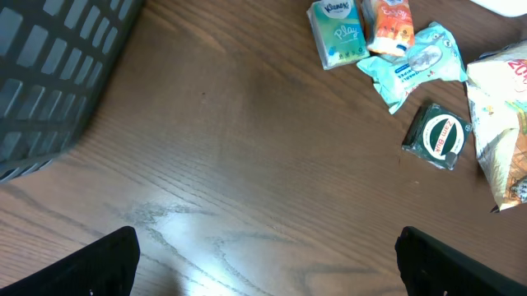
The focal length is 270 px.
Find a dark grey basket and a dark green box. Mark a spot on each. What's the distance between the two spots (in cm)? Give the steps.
Dark grey basket: pixel (62, 35), depth ≈ 18.3 cm
Dark green box: pixel (440, 131), depth ≈ 32.4 cm
Offset across the image ≈ 35.8 cm
Depth offset = 32.4 - 18.3 = 14.1 cm
Straight-line distance = √(offset across the image² + depth offset²) = √(35.8² + 14.1²) = 38.5 cm
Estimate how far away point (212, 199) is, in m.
0.318
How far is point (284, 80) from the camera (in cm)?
32.3
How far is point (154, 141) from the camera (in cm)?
30.8
